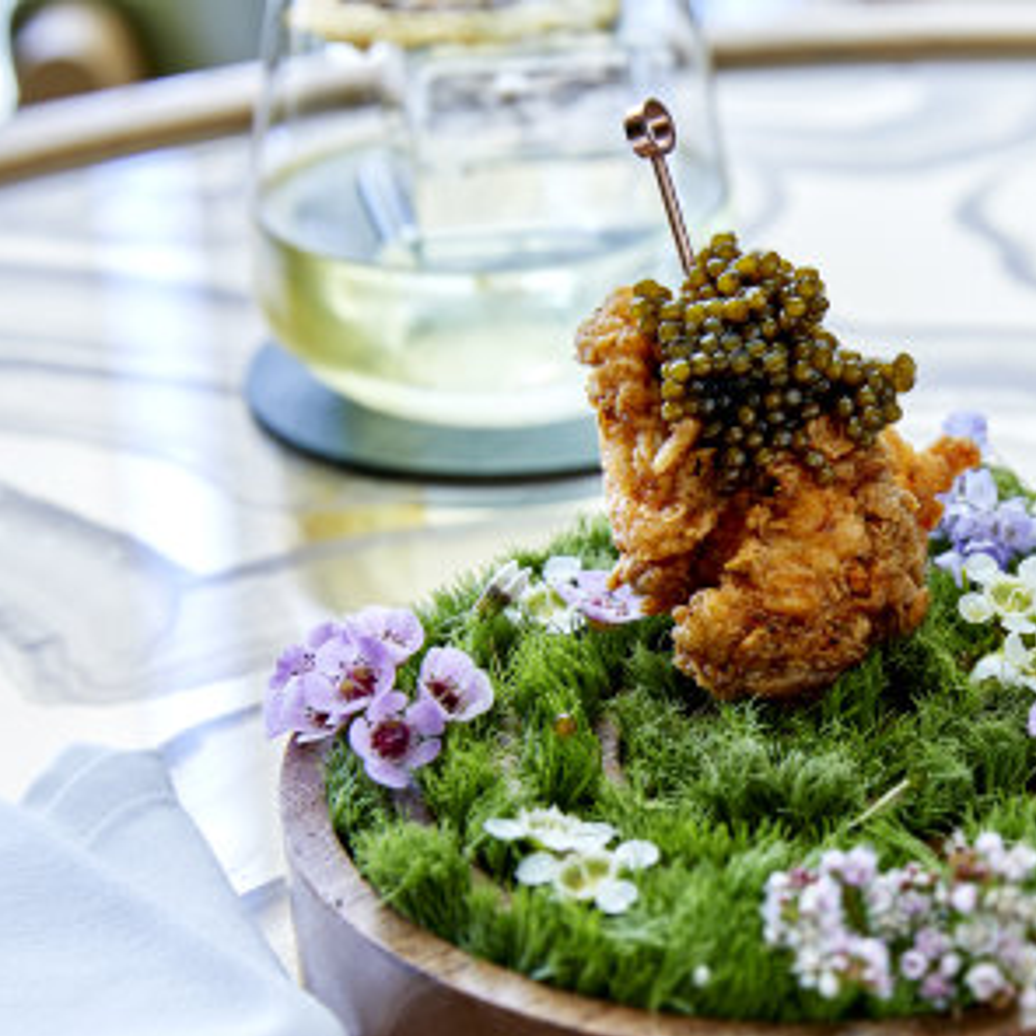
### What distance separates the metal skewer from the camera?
70.4cm

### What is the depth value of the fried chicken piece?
69.5cm

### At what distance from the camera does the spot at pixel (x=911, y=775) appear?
67.7cm

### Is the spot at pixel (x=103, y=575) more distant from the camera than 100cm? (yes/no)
no

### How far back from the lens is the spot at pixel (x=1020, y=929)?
62.2cm

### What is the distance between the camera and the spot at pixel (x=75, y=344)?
96.0cm

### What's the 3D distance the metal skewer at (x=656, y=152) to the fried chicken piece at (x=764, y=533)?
7.1cm

